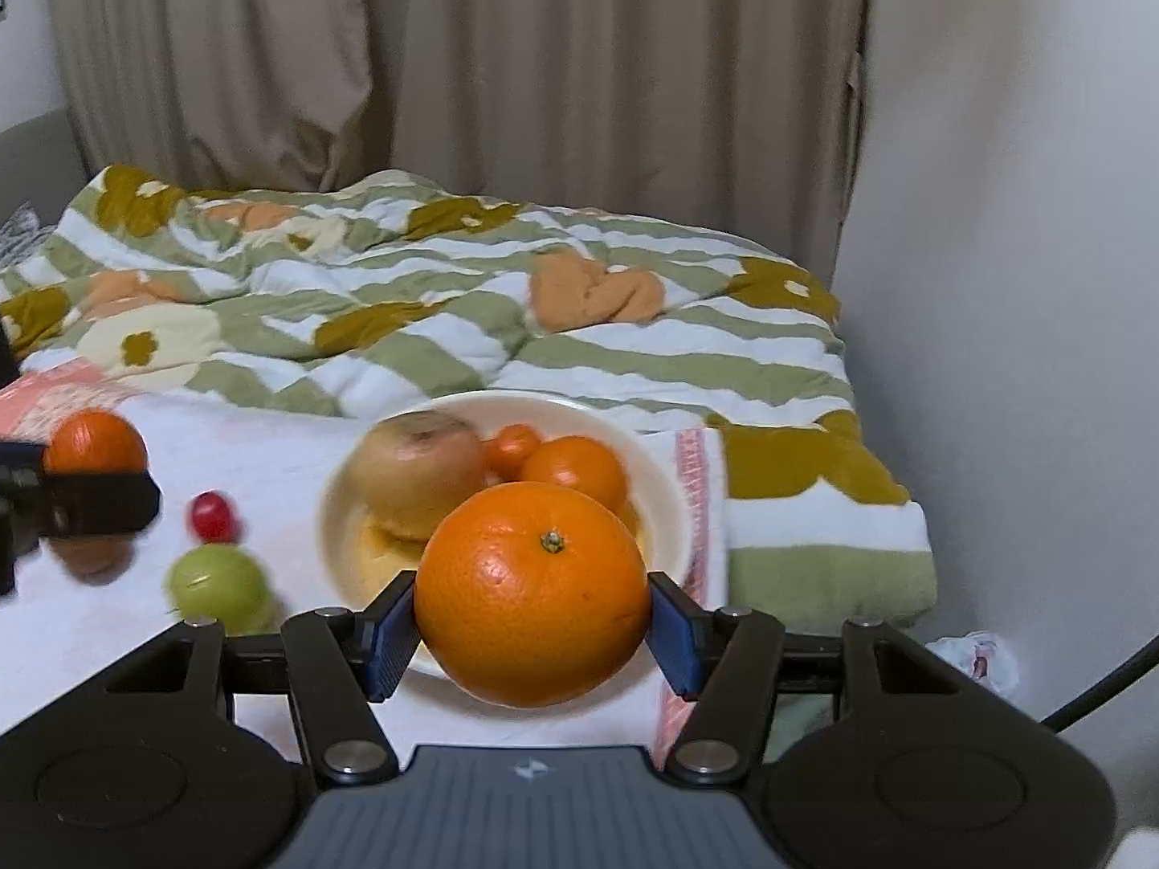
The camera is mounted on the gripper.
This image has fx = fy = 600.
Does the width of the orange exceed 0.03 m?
Yes.

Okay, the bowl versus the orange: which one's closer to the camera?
The orange.

